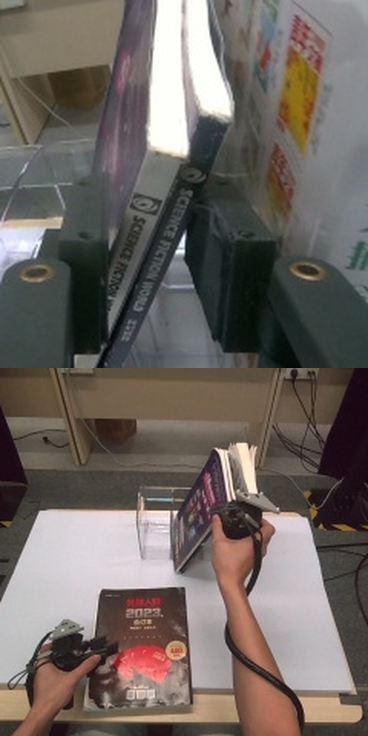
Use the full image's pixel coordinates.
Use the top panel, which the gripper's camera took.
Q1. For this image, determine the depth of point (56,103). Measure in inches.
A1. 75.7 inches

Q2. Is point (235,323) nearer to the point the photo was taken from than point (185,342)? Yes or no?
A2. yes

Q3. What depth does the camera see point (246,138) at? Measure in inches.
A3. 6.2 inches

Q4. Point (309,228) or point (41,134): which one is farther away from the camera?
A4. point (41,134)

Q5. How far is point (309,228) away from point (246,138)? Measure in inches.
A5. 2.8 inches

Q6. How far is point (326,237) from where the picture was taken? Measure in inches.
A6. 3.6 inches

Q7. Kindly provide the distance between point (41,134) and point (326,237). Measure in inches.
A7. 73.0 inches

